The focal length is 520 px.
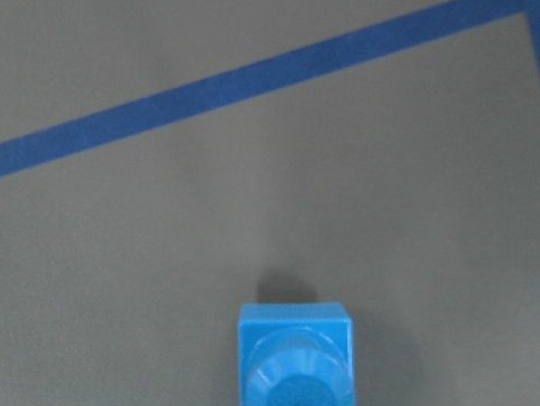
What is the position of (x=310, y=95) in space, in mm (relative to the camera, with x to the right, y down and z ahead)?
(13, -35, 171)

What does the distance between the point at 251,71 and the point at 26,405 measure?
0.138 m

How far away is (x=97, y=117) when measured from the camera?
169 millimetres

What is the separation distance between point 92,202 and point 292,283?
0.072 metres

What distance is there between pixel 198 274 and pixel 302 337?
0.047 metres

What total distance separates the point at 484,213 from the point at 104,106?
0.132 metres

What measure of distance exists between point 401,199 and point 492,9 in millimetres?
68

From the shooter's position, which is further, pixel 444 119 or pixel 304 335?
pixel 444 119

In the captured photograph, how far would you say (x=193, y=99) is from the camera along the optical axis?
0.557ft

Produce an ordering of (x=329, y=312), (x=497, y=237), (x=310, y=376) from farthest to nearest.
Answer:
(x=497, y=237), (x=329, y=312), (x=310, y=376)

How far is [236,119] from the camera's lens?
17.1 cm

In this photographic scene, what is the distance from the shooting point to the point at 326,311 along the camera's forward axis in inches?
6.20

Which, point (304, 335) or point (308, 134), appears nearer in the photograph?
point (304, 335)

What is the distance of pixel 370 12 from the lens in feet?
0.553

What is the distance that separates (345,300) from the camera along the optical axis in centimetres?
17.8

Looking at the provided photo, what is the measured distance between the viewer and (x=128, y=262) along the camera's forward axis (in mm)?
174

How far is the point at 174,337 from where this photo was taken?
17.7 centimetres

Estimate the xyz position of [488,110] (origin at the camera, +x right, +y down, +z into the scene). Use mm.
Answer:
(72, -30, 172)

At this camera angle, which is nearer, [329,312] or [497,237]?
[329,312]

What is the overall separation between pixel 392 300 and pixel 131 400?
97 millimetres

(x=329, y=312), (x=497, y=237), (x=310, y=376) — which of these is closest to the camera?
(x=310, y=376)

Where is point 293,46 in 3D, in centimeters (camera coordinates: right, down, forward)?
(0.8, -5.1, 16.9)

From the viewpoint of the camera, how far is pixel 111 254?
0.174 meters
